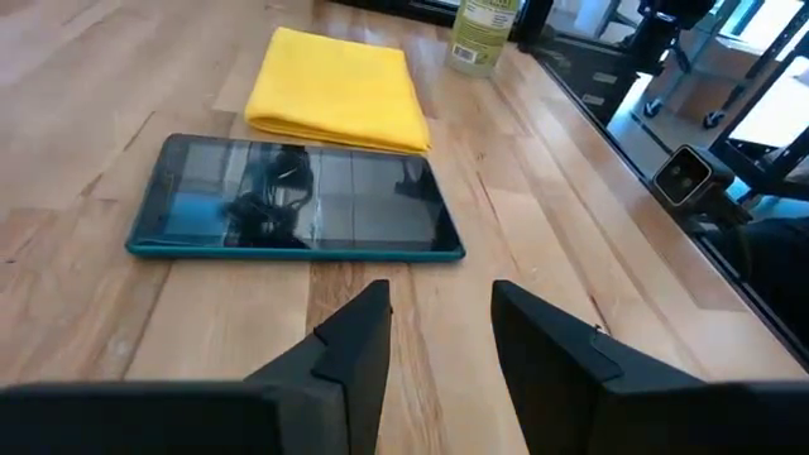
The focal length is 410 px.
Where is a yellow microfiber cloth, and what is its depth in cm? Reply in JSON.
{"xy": [333, 95], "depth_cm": 38.1}
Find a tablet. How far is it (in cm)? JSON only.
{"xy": [248, 200], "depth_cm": 25.9}
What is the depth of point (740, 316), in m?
0.30
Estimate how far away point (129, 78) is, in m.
0.34
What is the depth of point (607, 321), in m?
0.27
